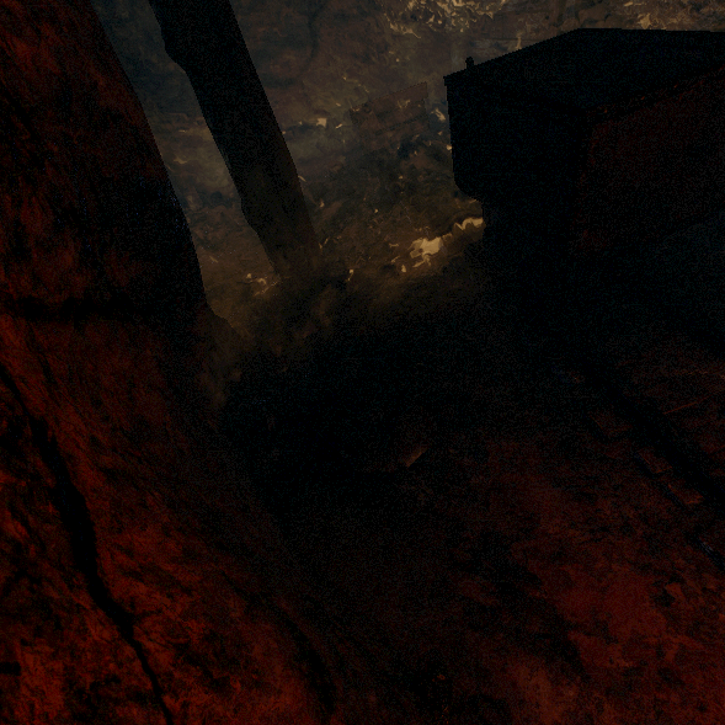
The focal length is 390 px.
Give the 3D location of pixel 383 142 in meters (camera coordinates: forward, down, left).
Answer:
(6.14, -3.38, -0.33)

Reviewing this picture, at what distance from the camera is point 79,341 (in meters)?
1.44

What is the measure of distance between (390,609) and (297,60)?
8.46 meters

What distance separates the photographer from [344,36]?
22.6 ft

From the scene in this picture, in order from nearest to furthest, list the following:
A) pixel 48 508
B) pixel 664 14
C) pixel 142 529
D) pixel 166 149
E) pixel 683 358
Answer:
1. pixel 48 508
2. pixel 142 529
3. pixel 683 358
4. pixel 664 14
5. pixel 166 149

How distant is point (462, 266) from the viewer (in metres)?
3.65

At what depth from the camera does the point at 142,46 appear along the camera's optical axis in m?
6.47

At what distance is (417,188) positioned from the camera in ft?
16.8

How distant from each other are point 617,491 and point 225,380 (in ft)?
9.54

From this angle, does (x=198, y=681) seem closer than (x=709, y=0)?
Yes

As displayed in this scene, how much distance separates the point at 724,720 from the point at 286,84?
9.11 metres

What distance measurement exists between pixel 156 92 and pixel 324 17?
3.05 meters

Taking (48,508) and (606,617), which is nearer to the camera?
(48,508)

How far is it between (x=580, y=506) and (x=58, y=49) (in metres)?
2.99

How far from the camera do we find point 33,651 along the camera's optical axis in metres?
0.67

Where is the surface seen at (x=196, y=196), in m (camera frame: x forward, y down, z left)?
(7.56, -3.12, 3.13)

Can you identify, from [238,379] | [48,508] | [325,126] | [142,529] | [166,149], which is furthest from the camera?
[325,126]

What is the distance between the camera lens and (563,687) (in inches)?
57.9

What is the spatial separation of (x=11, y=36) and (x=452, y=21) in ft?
26.3

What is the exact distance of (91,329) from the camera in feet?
5.04

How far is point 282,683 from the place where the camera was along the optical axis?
1036 millimetres

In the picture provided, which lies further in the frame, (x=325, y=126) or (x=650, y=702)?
(x=325, y=126)

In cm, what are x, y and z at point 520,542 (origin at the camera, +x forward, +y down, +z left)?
(193, 90, -79)
